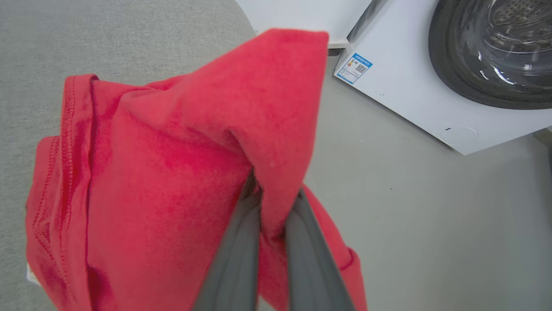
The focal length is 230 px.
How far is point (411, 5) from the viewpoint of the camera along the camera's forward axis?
56.6 centimetres

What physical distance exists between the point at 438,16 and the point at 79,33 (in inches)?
28.65

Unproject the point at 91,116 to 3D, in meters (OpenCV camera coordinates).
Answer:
(-0.123, -0.026, 0.144)

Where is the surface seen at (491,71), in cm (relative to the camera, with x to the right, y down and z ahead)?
(60.5, -23.6, 61.2)

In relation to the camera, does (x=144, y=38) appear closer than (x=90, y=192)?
No

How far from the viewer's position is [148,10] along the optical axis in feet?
0.824

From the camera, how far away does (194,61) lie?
0.247 meters

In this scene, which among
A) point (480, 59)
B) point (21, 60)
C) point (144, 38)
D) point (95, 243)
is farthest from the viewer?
point (480, 59)

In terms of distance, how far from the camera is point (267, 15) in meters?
0.601

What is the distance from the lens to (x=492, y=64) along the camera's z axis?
0.603 meters

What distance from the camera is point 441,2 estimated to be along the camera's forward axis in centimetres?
52.6

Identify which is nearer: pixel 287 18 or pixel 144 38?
pixel 144 38

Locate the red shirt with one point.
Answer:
[162, 172]

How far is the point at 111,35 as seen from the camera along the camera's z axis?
0.725ft

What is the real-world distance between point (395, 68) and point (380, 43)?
90 mm

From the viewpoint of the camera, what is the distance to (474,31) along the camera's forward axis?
560 mm

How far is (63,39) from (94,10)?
5.1cm

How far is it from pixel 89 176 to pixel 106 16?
0.642ft
